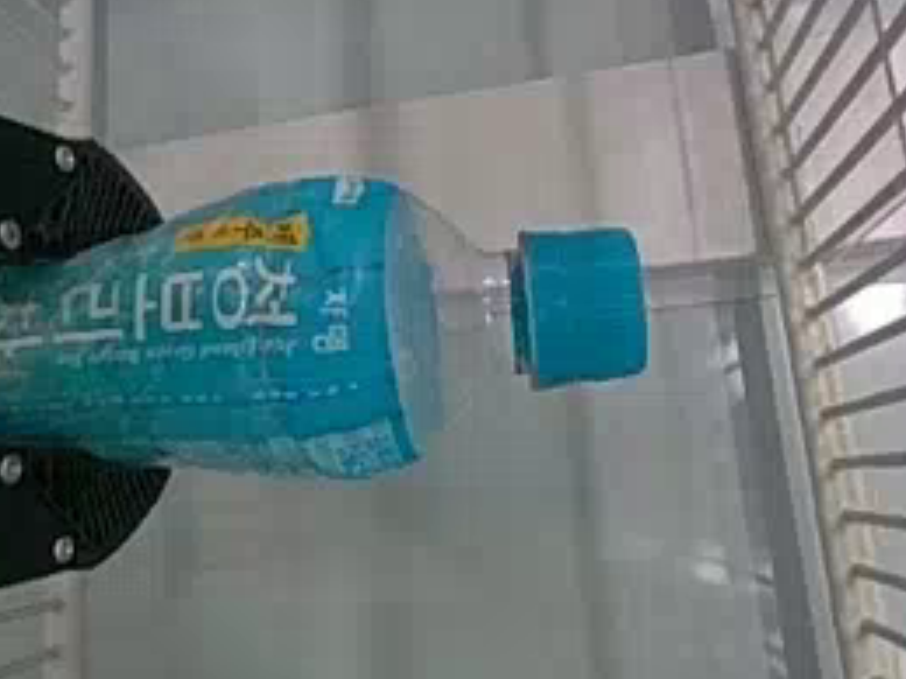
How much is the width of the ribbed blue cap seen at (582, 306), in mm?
Approx. 23mm
